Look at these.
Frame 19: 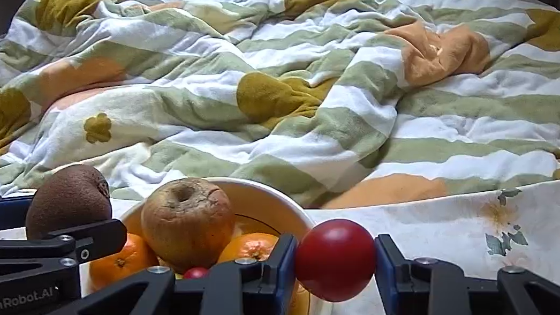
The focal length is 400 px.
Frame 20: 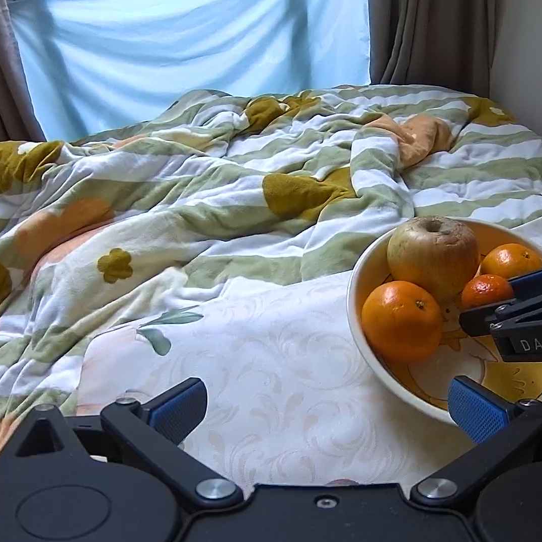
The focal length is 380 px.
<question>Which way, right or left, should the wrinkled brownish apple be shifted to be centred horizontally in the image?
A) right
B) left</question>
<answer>B</answer>
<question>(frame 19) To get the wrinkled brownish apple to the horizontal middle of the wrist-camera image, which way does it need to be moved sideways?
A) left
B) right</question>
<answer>B</answer>
